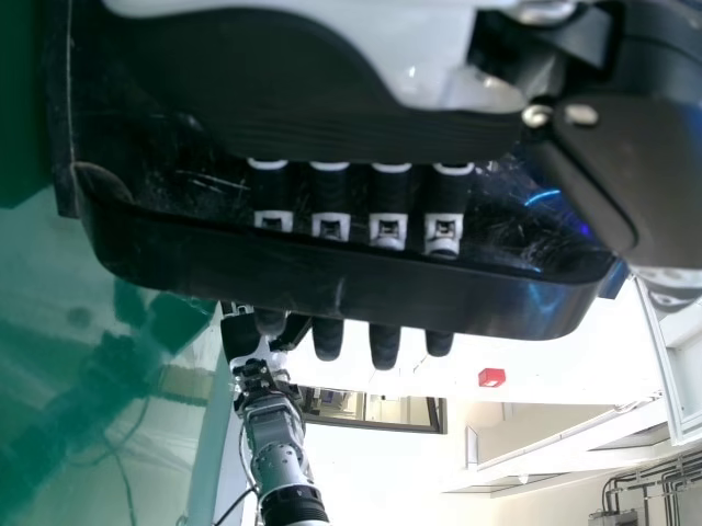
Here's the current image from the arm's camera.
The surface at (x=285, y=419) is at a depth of 15 inches.
